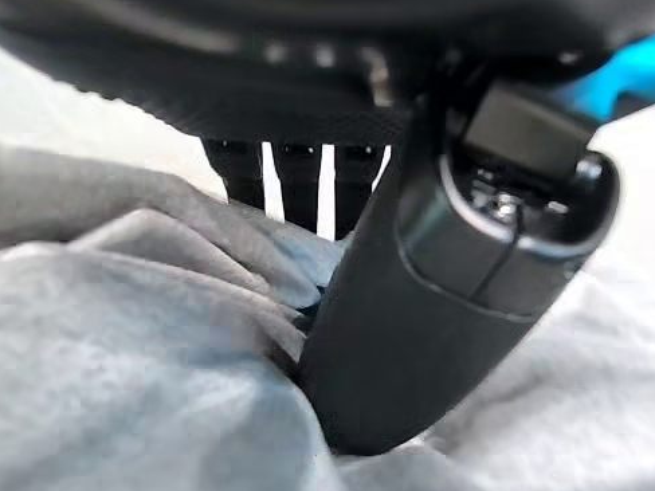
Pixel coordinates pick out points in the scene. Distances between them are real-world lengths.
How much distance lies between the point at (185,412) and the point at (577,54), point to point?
About 0.090 m.
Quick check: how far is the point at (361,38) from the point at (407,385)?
Roughly 0.061 m.
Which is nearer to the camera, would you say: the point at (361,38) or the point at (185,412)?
The point at (361,38) is closest.
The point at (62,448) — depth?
It's about 0.072 m away.
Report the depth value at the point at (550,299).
About 0.062 m from the camera.
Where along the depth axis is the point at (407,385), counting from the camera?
It's roughly 0.079 m from the lens.
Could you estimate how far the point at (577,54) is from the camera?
Roughly 0.054 m.
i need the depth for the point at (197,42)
Maybe 0.053 m.
